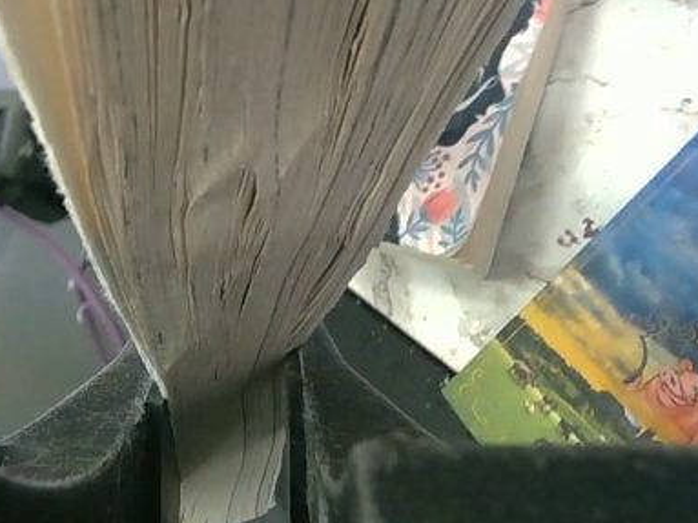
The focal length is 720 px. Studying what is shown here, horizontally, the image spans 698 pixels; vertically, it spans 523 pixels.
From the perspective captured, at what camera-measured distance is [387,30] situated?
0.070 meters

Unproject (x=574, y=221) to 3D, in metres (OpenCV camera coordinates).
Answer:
(0.105, -0.019, 0.346)

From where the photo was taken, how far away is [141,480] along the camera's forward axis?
75mm

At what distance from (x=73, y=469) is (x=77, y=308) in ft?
1.915

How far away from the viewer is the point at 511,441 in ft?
1.152

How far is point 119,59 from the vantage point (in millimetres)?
61

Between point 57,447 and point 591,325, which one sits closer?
point 57,447

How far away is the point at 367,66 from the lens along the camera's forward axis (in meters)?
0.073

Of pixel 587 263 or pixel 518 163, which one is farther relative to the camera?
pixel 518 163

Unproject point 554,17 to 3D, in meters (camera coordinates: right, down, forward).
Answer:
(0.099, -0.118, 0.350)

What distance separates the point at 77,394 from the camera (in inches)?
3.66

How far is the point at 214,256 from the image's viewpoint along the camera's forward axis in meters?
0.085

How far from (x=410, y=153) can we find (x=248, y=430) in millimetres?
62

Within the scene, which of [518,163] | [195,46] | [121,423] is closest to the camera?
[195,46]

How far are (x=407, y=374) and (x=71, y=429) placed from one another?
1.039ft

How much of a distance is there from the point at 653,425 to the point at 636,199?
9.5cm

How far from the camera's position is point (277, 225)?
86 millimetres

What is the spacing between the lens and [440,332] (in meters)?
0.380

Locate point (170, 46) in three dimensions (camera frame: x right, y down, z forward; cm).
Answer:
(-1.6, -1.9, 6.2)

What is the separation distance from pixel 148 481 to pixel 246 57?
0.157ft

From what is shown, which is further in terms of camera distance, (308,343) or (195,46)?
(308,343)

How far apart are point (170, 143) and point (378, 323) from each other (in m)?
0.342

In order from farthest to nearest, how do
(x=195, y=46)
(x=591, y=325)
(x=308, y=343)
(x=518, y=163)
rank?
(x=518, y=163)
(x=591, y=325)
(x=308, y=343)
(x=195, y=46)
